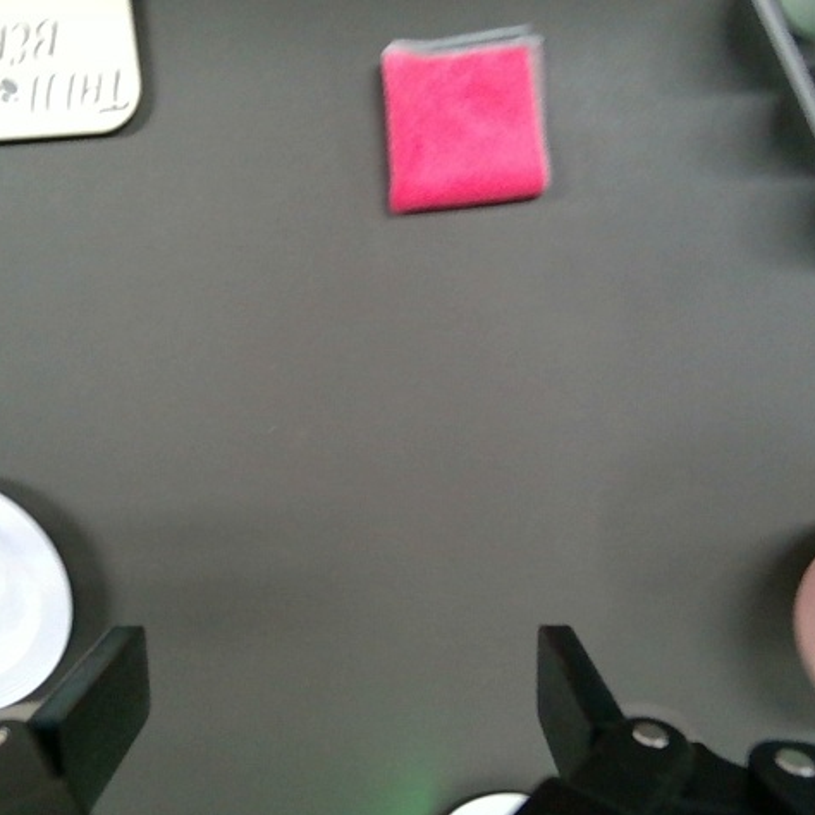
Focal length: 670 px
the pink cloth, width
a) 34.2 centimetres
b) 19.8 centimetres
c) 11.5 centimetres
d) 6.7 centimetres
Answer:
c
Where along the depth axis is the pink cloth, counting from the camera?
a) 85.4 centimetres
b) 48.9 centimetres
Answer:
b
